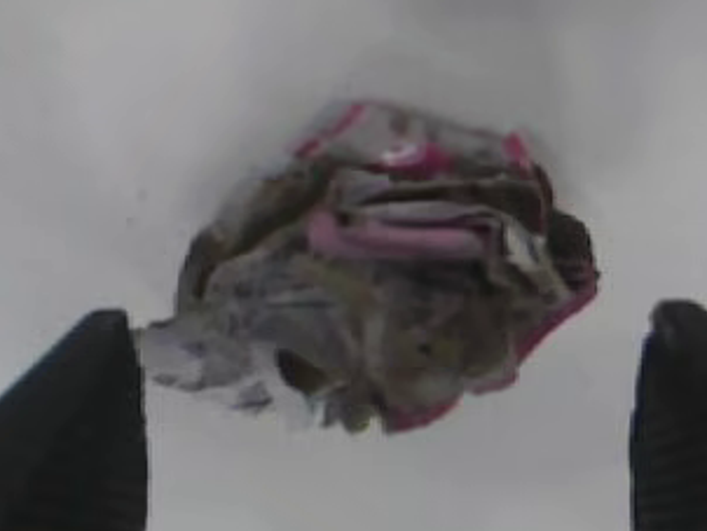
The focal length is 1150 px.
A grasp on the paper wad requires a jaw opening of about 1.9 in.
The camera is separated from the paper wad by 4.9 in.
